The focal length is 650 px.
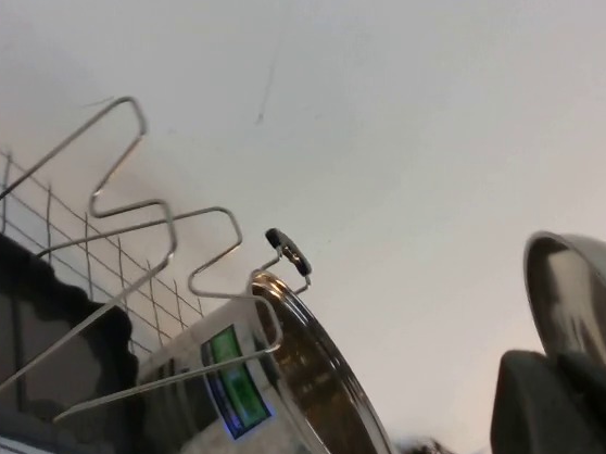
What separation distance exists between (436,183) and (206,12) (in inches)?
11.73

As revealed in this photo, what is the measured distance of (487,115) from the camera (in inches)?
25.31

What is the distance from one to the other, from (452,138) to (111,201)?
336mm

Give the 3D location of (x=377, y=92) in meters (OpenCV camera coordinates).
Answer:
(0.068, -0.122, 0.601)

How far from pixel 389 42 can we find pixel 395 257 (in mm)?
262

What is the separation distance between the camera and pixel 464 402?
0.972 meters

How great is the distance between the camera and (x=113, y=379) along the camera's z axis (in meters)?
0.474

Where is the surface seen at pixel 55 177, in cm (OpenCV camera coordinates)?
(-22.2, -4.4, 58.9)

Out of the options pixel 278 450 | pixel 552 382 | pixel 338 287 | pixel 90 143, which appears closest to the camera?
pixel 552 382

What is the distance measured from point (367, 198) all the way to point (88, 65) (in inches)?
11.76

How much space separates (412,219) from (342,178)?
0.345 feet

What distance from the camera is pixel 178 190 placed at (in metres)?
0.623

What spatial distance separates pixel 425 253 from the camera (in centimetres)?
75.1

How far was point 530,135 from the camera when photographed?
0.671 m

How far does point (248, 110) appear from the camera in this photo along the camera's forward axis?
58.4 cm

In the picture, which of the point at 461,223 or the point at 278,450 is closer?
the point at 278,450

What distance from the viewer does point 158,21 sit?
1.688ft

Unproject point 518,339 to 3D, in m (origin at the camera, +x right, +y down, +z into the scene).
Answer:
(0.294, 0.154, 0.903)

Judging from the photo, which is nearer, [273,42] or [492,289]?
[273,42]

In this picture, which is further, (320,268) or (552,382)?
(320,268)

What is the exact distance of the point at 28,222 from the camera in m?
0.546

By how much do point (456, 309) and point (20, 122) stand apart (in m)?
0.547

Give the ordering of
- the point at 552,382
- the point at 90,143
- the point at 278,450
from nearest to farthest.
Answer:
1. the point at 552,382
2. the point at 278,450
3. the point at 90,143
